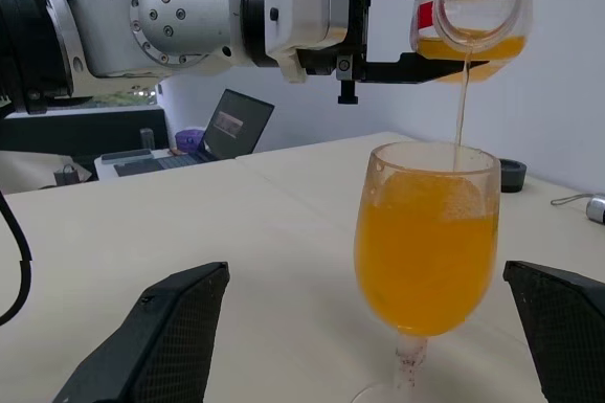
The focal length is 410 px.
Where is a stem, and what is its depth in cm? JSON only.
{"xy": [410, 348], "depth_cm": 23.1}
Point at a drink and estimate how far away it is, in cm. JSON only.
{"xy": [427, 230], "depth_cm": 18.0}
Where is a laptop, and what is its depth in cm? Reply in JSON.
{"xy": [237, 126], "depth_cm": 117.8}
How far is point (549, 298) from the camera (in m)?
0.09
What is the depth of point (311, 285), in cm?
39.9
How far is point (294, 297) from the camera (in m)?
0.38
